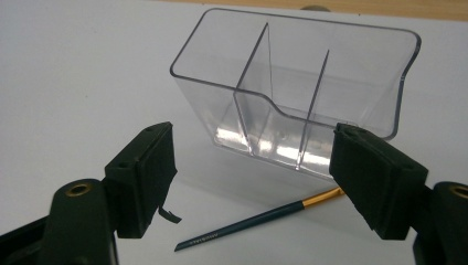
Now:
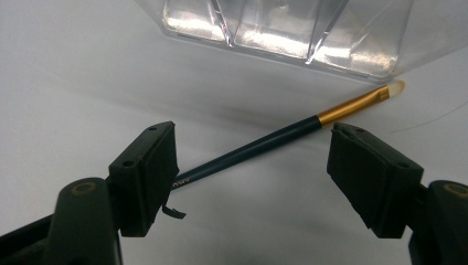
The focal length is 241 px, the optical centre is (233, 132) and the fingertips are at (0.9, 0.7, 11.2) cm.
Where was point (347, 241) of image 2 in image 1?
out of view
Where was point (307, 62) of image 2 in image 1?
[297, 168]
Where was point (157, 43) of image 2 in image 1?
[208, 149]
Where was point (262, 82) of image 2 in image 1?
[269, 177]
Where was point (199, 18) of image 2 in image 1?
[234, 134]
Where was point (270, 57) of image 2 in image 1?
[275, 164]
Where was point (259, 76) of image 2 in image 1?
[268, 174]
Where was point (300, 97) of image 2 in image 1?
[292, 189]
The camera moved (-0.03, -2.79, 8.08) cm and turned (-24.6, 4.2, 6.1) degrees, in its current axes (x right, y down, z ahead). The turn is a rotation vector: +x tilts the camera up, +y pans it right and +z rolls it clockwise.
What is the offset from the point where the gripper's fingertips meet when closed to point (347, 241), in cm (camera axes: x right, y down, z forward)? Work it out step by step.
In image 1: out of view, so can't triangulate
Depth by eye ≈ 12.3 cm
Right of the camera = (x - centre x) · depth / focal length = (347 - 233) · 12.3 / 241 = 5.8 cm
Down from the camera = (y - centre y) · depth / focal length = (241 - 132) · 12.3 / 241 = 5.6 cm
From the fingertips = (right, down, depth) - fingertips = (5.8, 5.6, 12.3) - (0.9, 0.7, 11.2) = (4.9, 4.9, 1.1) cm
Between the fingers? no
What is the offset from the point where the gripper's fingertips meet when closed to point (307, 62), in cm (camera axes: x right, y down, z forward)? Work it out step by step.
In image 1: (297, 168)
Lens distortion: small
Corrected for the turn = (297, 168) rotated by (24.6, -4.2, -6.1) degrees = (278, 56)
Parallax in x = 278 - 307 = -29 px
Pixels from centre = 278 - 233 = 45 px
Depth = (focal length · move right - pixels from centre · move ahead) / parallax = (241 · (-0.03) - 45 · 8.08) / (-29) = (-7.23 - 363.6) / (-29) = -370.83 / (-29) = 12.8 cm
Right of the camera = (x - centre x) · depth / focal length = (307 - 233) · 12.8 / 241 = 3.9 cm
Down from the camera = (y - centre y) · depth / focal length = (62 - 132) · 12.8 / 241 = -3.7 cm
From the fingertips = (right, down, depth) - fingertips = (3.9, -3.7, 12.8) - (0.9, 0.7, 11.2) = (3.0, -4.4, 1.6) cm
Between the fingers? no
